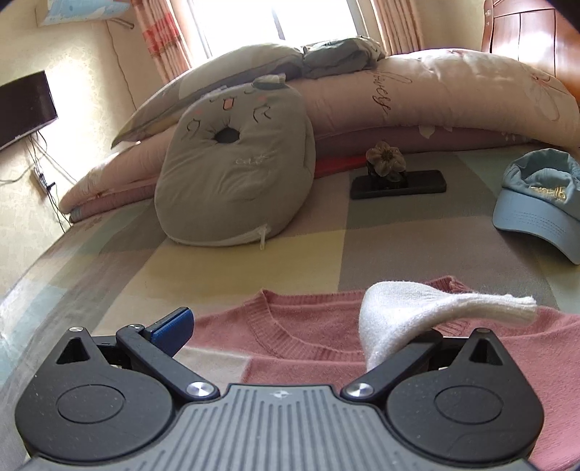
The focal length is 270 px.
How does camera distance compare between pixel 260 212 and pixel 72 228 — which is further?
pixel 72 228

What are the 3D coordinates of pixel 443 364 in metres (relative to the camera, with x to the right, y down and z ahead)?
(0.057, 0.041, 0.076)

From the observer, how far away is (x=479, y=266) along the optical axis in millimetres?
228

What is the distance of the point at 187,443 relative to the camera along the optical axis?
39 mm

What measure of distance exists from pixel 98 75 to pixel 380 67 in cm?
231.5

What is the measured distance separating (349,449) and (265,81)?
54.4 cm

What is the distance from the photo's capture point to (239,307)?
28.4cm

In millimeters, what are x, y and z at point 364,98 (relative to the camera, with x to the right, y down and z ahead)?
(159, -285, 436)

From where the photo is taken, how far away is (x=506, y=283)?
0.199 metres

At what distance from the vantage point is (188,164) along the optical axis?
0.457 meters

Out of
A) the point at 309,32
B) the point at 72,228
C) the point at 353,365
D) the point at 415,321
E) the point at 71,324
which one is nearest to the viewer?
the point at 415,321

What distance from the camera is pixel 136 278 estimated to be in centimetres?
41.2

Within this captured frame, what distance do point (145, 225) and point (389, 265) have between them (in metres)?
0.561

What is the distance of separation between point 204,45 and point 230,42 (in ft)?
0.821

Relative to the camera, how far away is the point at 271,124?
40.3cm

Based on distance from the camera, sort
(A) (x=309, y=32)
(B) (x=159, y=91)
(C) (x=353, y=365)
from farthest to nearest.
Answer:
1. (A) (x=309, y=32)
2. (B) (x=159, y=91)
3. (C) (x=353, y=365)

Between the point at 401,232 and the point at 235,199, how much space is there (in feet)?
0.754

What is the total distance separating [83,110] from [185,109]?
64.81 inches

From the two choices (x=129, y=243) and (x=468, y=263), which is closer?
(x=468, y=263)

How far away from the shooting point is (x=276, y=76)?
17.54 inches

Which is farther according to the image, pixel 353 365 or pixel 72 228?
pixel 72 228

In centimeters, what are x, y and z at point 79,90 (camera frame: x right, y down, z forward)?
(-156.5, -123.8, 137.9)

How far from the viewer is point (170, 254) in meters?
0.439
